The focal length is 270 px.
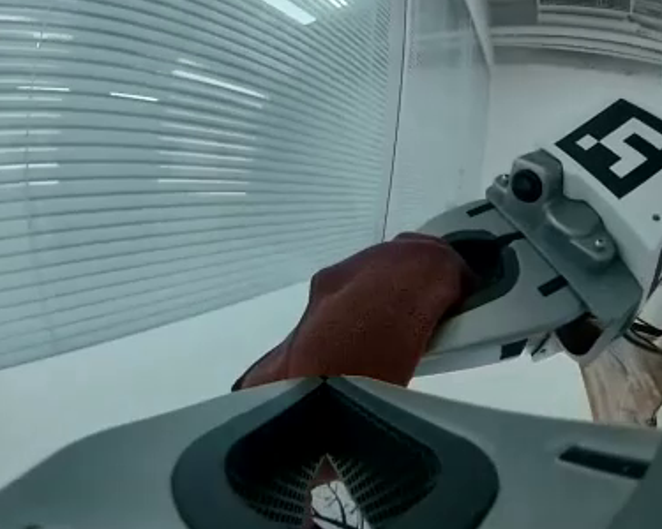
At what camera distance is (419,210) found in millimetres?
1194

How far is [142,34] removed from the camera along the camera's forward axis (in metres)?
0.256

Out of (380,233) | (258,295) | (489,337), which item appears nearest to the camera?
(489,337)

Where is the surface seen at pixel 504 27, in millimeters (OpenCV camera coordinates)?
(1747, -2362, 1812)

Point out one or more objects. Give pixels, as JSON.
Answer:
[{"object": "cloth", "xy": [366, 311]}]

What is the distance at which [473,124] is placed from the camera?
1.790 metres

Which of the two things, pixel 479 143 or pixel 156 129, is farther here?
pixel 479 143

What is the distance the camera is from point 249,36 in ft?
1.252

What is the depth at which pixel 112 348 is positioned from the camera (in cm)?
31.7

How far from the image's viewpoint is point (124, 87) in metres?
0.271

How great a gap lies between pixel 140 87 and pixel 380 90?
0.675 metres

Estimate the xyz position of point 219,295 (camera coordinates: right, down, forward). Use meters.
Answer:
(-0.217, 0.062, 0.498)

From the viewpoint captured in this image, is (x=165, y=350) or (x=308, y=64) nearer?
(x=165, y=350)

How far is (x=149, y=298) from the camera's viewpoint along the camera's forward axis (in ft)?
1.274

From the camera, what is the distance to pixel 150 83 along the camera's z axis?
297 millimetres

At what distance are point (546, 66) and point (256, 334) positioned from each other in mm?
3669

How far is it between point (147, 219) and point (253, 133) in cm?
24.7

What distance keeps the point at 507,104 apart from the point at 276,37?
9.704ft
